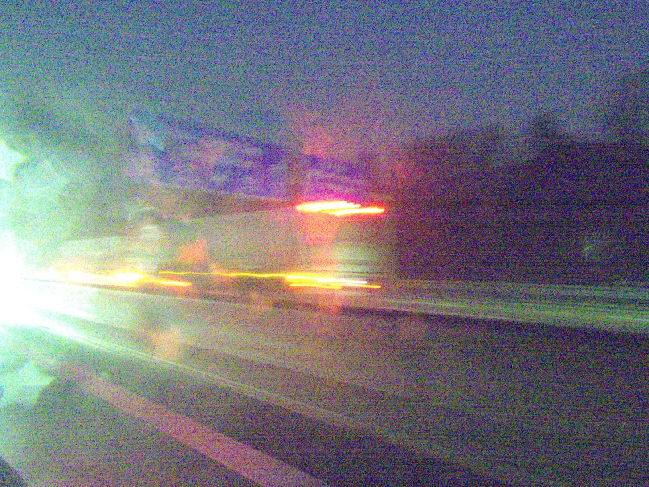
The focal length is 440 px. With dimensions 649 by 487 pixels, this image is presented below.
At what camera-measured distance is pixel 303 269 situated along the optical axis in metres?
17.0

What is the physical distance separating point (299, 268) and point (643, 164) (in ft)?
104

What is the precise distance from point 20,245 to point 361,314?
43.2 ft

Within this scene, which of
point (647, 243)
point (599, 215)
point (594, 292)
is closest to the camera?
point (594, 292)

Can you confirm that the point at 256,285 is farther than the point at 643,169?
No

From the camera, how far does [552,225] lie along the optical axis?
33319mm

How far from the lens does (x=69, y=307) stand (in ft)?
31.7

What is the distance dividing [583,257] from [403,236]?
1774 cm

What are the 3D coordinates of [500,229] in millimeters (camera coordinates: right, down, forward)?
(14674, -1147, 35936)

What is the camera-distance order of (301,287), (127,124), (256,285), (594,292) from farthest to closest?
(594,292)
(256,285)
(301,287)
(127,124)

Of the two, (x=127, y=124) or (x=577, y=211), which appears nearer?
(x=127, y=124)

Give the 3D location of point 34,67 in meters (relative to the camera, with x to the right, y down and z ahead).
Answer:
(-0.70, -0.41, 1.13)

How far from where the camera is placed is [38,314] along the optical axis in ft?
34.8

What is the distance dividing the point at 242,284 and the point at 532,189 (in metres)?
31.4

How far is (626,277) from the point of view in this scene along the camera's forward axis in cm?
2454

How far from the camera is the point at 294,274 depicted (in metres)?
17.3

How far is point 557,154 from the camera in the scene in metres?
37.6

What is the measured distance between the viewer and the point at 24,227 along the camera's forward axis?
17.7 metres

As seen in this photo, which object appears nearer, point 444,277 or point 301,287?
point 301,287

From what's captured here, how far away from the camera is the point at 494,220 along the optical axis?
36098 millimetres

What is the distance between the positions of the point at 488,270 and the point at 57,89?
3280 centimetres

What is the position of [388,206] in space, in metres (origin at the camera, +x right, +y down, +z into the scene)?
(2.45, -1.35, 16.64)

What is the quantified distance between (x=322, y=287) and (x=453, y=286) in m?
14.6
